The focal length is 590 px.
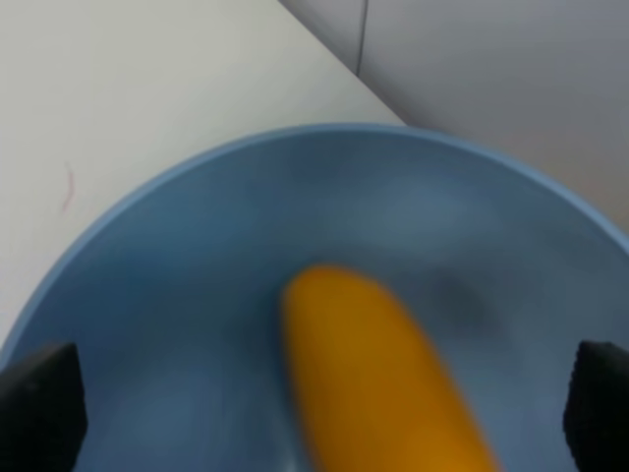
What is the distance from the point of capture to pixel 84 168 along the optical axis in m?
0.312

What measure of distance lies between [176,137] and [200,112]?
21 mm

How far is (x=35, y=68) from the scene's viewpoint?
0.345 meters

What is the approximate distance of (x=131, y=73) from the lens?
0.342 meters

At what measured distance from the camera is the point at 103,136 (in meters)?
0.322

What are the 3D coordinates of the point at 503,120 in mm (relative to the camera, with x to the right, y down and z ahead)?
(98, -61, 305)

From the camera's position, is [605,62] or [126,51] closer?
[605,62]

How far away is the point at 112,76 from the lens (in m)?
0.341

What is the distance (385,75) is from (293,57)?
0.186ft

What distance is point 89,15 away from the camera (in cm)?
36.3

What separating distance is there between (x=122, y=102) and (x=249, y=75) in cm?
7.3

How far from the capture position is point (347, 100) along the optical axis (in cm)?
33.5

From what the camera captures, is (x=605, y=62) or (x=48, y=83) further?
(x=48, y=83)

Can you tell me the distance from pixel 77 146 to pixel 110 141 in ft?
0.057

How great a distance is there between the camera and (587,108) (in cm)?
25.9

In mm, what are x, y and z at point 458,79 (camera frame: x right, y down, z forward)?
(77, -84, 312)

